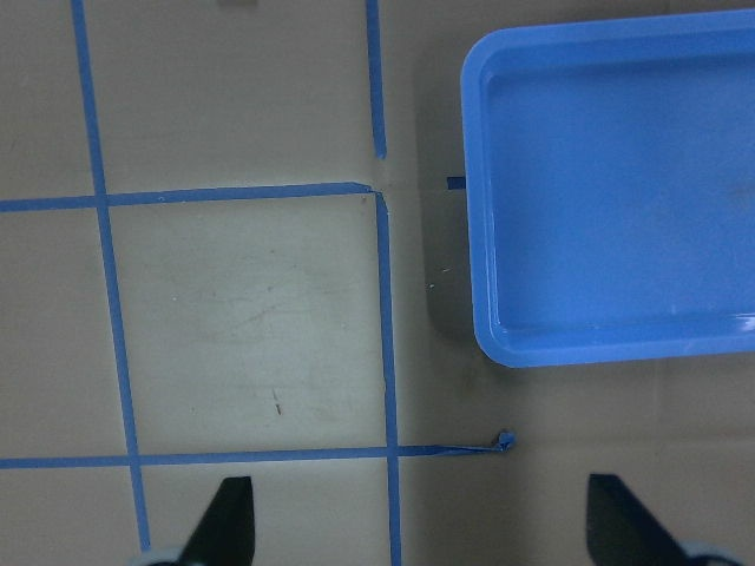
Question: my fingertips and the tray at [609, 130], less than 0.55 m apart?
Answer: yes

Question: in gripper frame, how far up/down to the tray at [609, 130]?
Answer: up: 0.152 m

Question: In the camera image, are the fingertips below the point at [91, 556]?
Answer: no

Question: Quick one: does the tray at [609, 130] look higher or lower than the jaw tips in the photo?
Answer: higher

